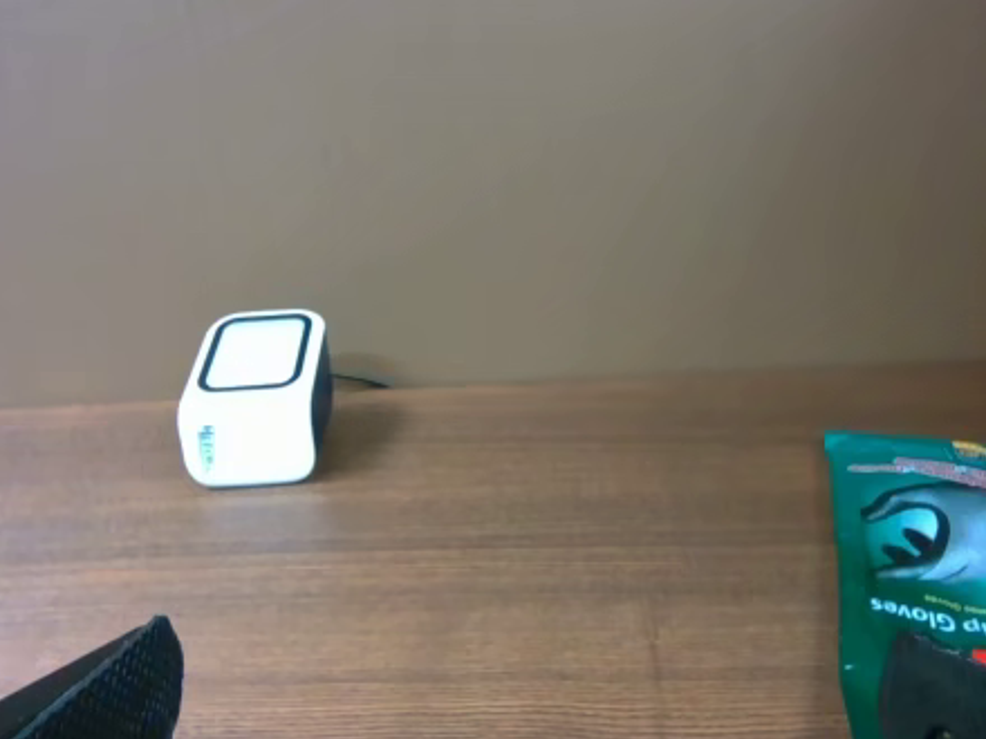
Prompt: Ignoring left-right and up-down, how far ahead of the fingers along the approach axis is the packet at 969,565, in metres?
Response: 0.227 metres

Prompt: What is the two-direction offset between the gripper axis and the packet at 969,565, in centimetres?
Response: right: 22.1 centimetres and down: 15.9 centimetres

